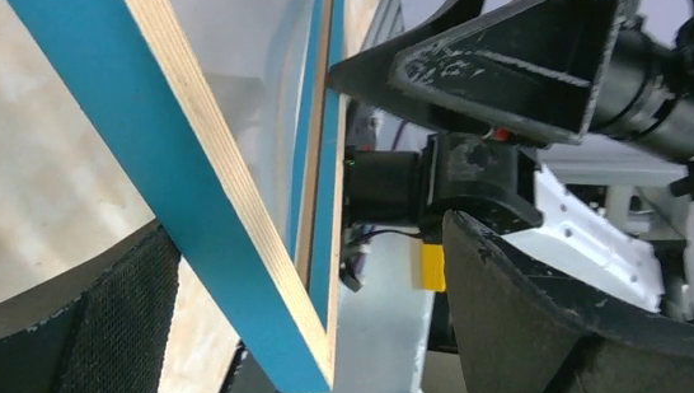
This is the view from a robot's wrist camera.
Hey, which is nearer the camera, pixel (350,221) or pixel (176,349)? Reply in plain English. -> Pixel (176,349) sits closer.
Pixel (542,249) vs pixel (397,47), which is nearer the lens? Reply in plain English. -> Pixel (397,47) is closest.
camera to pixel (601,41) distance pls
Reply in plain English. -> About 22.3 centimeters from the camera.
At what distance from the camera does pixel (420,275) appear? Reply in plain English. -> Somewhere near 87.3 centimeters.
